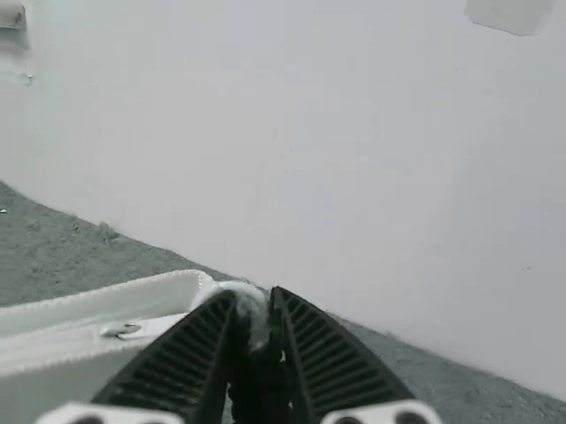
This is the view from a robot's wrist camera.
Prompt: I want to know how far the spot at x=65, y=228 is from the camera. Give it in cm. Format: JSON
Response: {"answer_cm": 54.6}

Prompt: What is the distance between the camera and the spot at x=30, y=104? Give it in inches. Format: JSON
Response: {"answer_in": 20.6}

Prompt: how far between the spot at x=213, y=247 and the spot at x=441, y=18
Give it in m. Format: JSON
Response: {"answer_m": 0.347}

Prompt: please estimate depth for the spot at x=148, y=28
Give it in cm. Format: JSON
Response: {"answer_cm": 43.3}

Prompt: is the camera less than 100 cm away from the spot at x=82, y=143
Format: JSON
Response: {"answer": true}

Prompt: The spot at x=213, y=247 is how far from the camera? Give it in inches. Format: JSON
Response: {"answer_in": 19.7}

